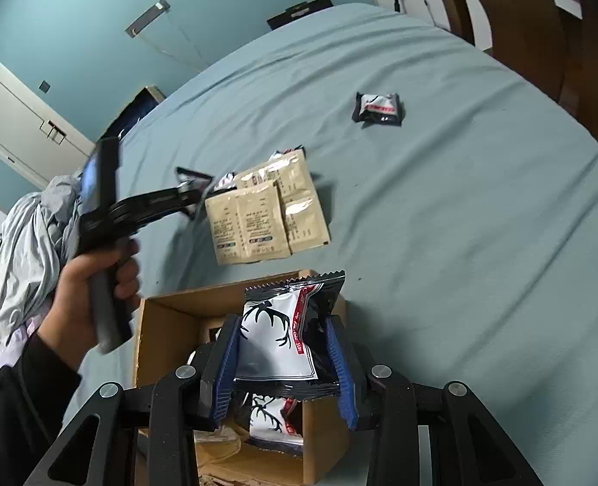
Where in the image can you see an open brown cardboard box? (162, 333)
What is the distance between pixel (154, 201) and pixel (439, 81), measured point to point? The distance is about 38.1 cm.
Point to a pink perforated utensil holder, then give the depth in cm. I don't see the pink perforated utensil holder anywhere in the frame.
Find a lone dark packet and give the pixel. (380, 109)
